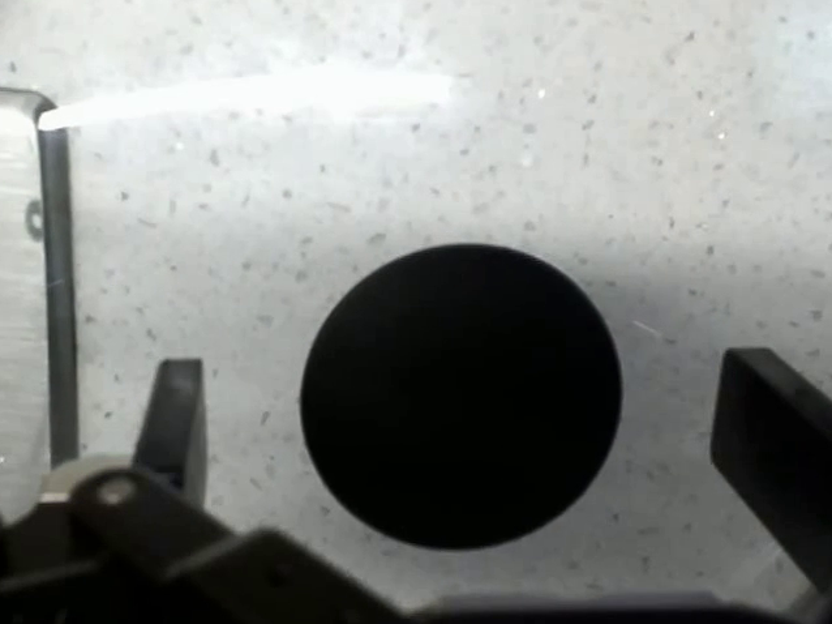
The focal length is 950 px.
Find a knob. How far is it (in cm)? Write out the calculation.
Position in the image: (460, 396)
Endpoints: (300, 397), (622, 397)
Span in pixels = 622 − 300 = 322 px
Actual span ≈ 5.7 cm
Depth = focal length × actual span ÷ span in pixels = 950 × 5.7 ÷ 322 = 16.8 cm
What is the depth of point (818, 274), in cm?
23.2
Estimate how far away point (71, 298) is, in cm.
24.0
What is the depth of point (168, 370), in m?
0.157
